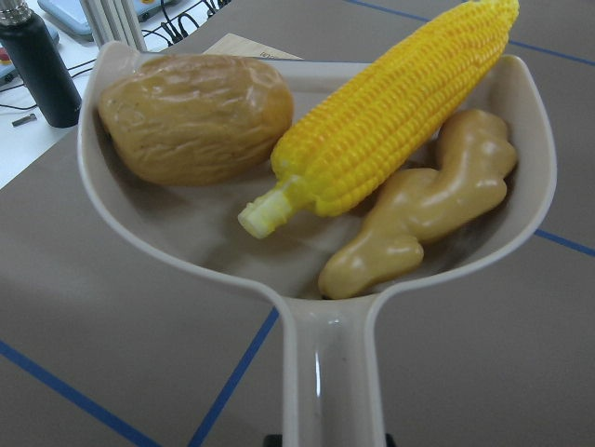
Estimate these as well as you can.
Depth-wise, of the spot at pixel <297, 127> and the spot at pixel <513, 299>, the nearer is the spot at pixel <297, 127>.
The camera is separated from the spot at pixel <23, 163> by 72.5 cm.
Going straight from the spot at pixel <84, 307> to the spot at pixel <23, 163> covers 40.5 cm.
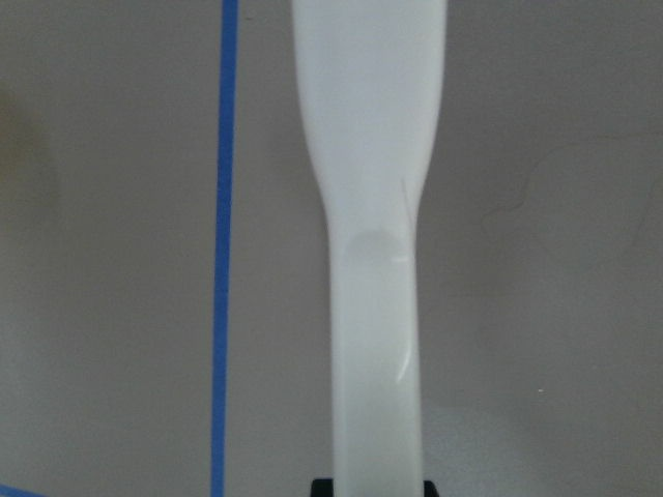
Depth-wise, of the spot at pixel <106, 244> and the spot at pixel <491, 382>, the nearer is the spot at pixel <491, 382>.
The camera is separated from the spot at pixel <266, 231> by 31.0 cm.
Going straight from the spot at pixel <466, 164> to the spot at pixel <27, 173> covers 31.6 cm.
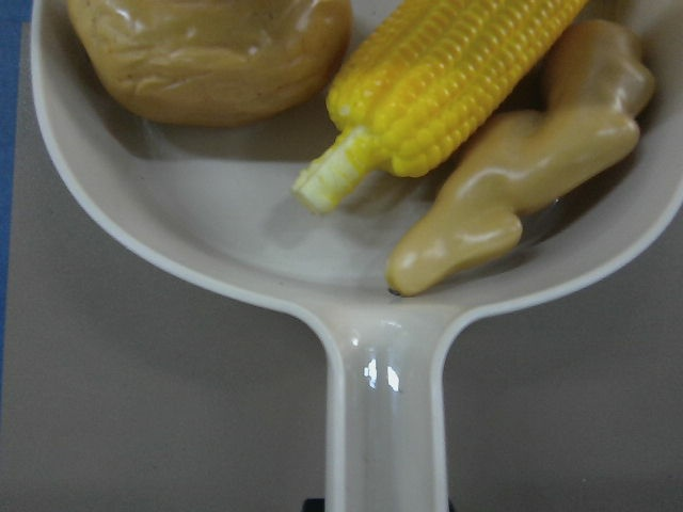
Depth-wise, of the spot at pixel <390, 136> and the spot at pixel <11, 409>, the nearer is the spot at pixel <390, 136>.
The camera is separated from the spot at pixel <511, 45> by 17.4 cm.
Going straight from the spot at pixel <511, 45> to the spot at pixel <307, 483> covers 18.7 cm.
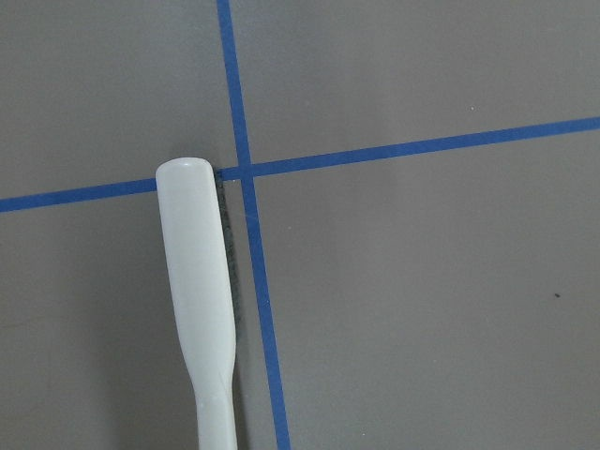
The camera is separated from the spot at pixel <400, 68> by 34.4 cm.
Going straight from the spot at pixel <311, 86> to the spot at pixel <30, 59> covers 21.8 cm.
